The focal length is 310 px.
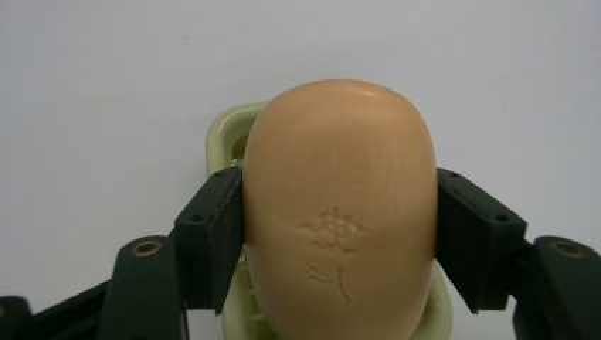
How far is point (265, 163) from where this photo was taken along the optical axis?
0.081 m

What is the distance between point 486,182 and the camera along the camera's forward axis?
170mm

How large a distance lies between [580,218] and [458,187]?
0.437 feet

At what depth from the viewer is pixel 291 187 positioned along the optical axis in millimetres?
78

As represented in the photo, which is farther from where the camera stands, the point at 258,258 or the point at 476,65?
the point at 476,65

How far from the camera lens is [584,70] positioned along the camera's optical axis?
8.01 inches

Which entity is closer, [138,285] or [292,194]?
[138,285]

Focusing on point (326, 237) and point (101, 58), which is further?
point (101, 58)

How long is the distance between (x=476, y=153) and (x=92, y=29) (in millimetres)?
267

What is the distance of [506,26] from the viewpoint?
22.0 cm

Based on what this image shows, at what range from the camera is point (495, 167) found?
174 mm

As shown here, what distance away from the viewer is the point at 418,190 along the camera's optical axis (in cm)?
7.9

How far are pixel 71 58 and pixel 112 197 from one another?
0.111 m

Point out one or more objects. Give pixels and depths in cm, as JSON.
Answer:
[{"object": "pale green soap dish", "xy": [226, 139], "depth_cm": 14.8}]

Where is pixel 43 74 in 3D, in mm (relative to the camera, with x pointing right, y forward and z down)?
(-167, 198, -62)

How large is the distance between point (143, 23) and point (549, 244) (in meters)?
0.255

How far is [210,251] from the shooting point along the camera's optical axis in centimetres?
6.8

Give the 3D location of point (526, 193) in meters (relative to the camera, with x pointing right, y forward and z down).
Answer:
(0.124, 0.167, 0.013)
